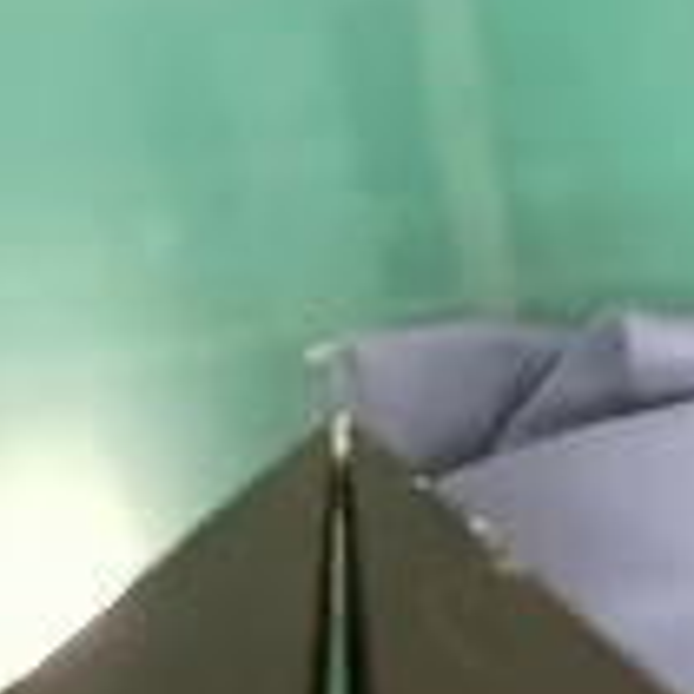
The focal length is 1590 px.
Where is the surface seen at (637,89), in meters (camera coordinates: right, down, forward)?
(0.087, -0.077, 0.468)

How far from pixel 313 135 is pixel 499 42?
63 millimetres

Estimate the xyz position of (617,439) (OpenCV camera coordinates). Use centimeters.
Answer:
(7.5, 2.5, 44.2)

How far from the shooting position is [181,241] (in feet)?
1.501

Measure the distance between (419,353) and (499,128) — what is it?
2.87 inches

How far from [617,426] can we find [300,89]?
0.441 feet

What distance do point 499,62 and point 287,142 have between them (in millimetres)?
68

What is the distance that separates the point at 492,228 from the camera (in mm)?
460

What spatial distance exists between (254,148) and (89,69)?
0.055m

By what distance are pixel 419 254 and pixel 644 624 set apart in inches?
4.72

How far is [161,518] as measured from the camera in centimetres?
44.3

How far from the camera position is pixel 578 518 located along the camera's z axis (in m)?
0.441

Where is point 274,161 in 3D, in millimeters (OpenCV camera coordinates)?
(-21, -54, 462)

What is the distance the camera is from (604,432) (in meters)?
0.442

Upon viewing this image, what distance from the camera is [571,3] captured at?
473mm

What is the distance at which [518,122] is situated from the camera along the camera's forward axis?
1.528ft

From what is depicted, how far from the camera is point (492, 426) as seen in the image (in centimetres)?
44.3

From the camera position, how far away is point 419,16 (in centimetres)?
47.2
